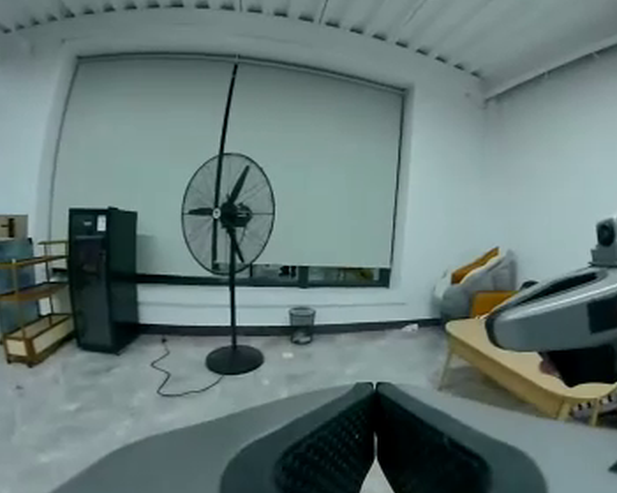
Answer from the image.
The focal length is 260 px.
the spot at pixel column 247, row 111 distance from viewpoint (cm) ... 249
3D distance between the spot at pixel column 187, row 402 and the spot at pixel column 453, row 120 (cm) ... 348
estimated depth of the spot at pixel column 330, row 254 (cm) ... 269
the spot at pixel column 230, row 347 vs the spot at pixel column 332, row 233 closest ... spot at pixel column 230, row 347
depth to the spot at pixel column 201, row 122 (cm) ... 245
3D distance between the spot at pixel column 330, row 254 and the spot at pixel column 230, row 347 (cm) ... 127
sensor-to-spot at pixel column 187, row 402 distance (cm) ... 144
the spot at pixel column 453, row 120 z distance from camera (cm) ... 253
